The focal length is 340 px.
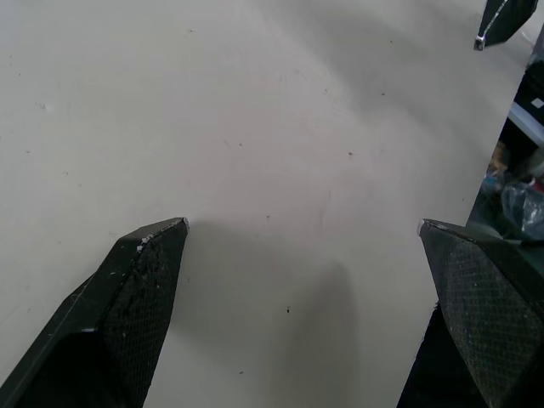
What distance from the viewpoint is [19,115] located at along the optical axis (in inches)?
3.89

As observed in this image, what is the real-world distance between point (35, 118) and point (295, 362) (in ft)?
0.349

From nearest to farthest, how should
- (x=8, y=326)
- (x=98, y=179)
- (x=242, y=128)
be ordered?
(x=8, y=326), (x=98, y=179), (x=242, y=128)

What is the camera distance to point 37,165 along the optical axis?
3.72 inches

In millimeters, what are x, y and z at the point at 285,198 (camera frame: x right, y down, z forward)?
(4, -2, 118)

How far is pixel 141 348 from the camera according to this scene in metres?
0.067

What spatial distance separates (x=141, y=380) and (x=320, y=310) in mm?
57

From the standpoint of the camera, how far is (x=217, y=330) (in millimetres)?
91

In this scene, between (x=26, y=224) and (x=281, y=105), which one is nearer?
(x=26, y=224)

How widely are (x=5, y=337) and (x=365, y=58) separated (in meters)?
0.184

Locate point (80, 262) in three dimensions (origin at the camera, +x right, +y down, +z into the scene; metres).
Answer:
(-0.050, 0.015, 0.087)

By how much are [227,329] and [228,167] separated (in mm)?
53

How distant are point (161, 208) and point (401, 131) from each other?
0.118 m

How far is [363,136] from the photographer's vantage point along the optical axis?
14.9 centimetres

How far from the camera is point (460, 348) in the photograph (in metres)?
0.078

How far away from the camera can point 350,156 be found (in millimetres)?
140

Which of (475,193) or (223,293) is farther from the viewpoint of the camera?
(475,193)

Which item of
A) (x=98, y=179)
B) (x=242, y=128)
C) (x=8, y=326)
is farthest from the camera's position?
(x=242, y=128)

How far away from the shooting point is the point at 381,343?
10.9 centimetres

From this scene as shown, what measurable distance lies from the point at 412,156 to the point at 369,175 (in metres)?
0.032

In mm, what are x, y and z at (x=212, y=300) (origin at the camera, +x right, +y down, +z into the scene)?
(-17, 27, 94)

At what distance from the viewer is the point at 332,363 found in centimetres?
10.1
